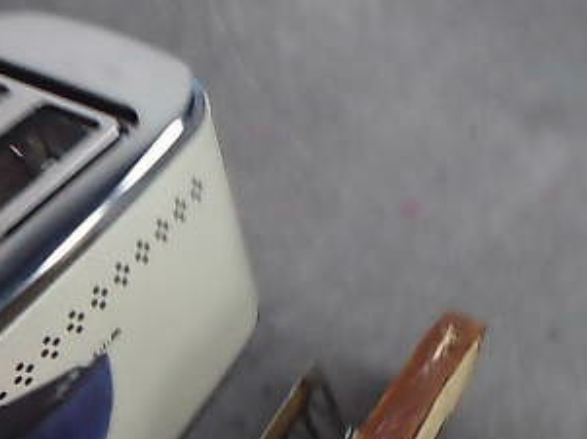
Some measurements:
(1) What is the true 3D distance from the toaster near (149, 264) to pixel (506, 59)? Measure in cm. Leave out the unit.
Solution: 39.1
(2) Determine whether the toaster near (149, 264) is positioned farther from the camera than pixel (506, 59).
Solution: No.
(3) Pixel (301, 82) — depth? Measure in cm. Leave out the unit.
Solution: 68.7
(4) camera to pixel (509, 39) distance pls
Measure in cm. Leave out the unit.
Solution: 69.3
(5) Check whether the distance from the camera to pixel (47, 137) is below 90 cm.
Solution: Yes.
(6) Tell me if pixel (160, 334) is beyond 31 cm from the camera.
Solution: Yes.
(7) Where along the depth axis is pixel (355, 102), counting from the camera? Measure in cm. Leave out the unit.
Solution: 66.2
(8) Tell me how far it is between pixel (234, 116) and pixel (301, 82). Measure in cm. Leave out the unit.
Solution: 6.0
